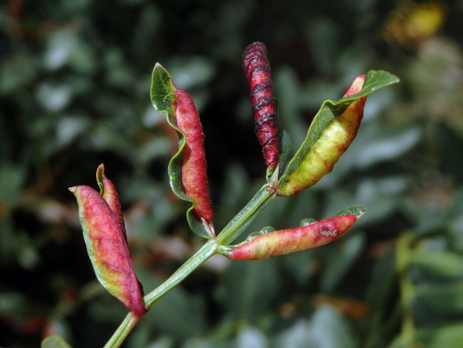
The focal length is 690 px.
Using depth, how far is the red and green leaf at pixel (187, 152) from pixel (306, 157)? (Unit: centimeters) No need to be exact. Say it as you would aloud. Answer: Two centimetres
Please tell me the depth of the red and green leaf at pixel (187, 152) as seen from the camera. (Unit: centimeters) No need to be exact. Say it as you would aloud. Answer: Twelve centimetres
Guess how far pixel (306, 157) is from the lens. (Unit: centimeters) No need to be exact. Say it as you would aloud. Answer: Eleven centimetres
Depth estimate for pixel (327, 121), please. (Unit: centimeters) No need to be exact. Say it as you would aloud. Answer: Eleven centimetres
depth of pixel (311, 168)
(Unit: centimeters) No need to be exact. Say it as you would aloud. Answer: Eleven centimetres
Is it more than 5 centimetres from the camera to pixel (328, 130)? Answer: Yep
